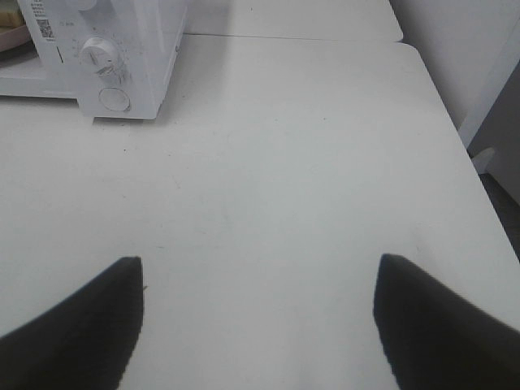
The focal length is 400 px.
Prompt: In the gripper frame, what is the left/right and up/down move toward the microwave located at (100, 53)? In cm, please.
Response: Go 16.2 centimeters left and 4.2 centimeters up.

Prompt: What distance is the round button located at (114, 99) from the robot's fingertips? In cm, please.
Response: It measures 43.5 centimeters.

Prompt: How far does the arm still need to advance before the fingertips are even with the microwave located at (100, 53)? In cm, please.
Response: Roughly 35.5 centimeters ahead of the tips.

